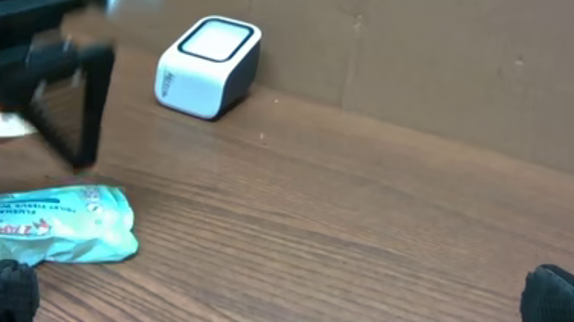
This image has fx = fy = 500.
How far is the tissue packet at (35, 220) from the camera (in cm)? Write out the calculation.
Real span: about 4.8 cm
Endpoints: (33, 193), (40, 261)
Span in the image = sqrt((40 - 33)^2 + (261 - 193)^2) = 68 px
Distance from the camera = focal length * real span / span in the image = 500 * 4.8 / 68 = 35.3 cm
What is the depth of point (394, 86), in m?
0.631
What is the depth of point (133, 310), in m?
0.319
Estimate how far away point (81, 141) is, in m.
0.291
